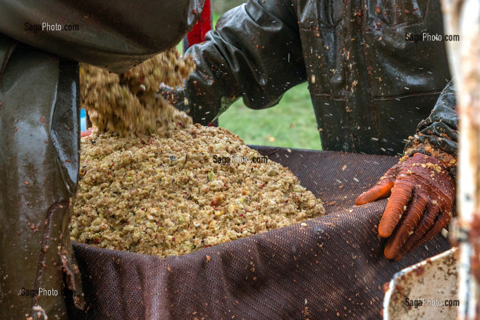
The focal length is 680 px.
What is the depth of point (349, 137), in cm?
171.4
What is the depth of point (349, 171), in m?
1.530
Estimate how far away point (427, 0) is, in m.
1.475
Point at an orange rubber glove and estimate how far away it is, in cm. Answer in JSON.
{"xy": [412, 203], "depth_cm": 114.9}
